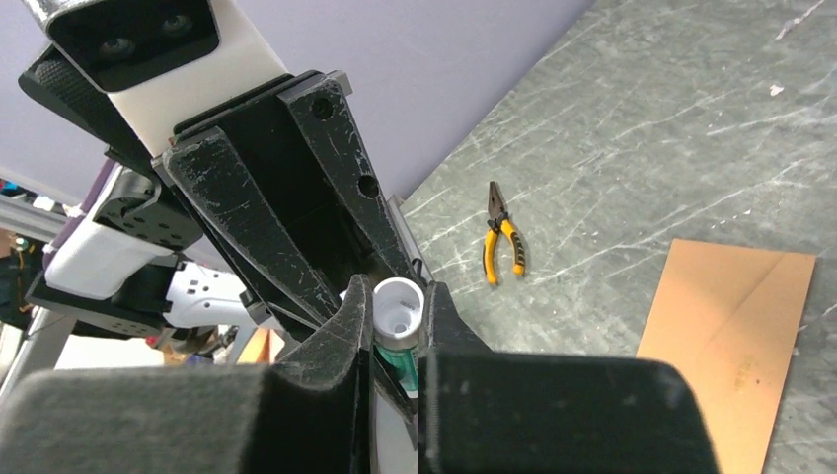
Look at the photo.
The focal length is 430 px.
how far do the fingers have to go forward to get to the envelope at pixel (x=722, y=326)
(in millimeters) 98 mm
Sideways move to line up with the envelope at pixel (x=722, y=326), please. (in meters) Right by 0.265 m
